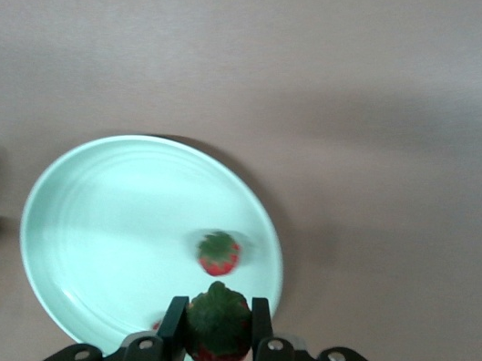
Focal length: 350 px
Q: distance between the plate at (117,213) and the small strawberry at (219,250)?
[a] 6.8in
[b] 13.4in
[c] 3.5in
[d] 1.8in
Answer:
c
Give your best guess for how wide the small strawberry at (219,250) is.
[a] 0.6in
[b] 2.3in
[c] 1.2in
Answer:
c
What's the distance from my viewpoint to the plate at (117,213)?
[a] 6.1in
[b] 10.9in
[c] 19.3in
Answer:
b
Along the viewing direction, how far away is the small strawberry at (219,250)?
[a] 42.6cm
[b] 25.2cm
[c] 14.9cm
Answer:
b
